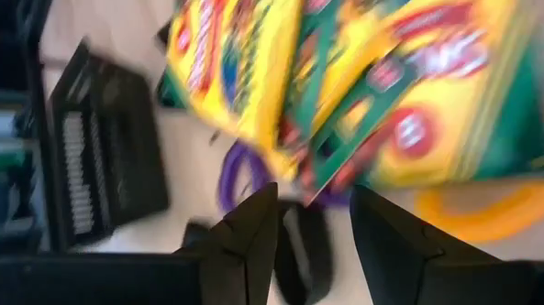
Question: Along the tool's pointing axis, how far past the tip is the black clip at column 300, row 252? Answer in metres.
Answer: About 0.014 m along the axis.

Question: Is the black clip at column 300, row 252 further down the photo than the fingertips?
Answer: Yes.

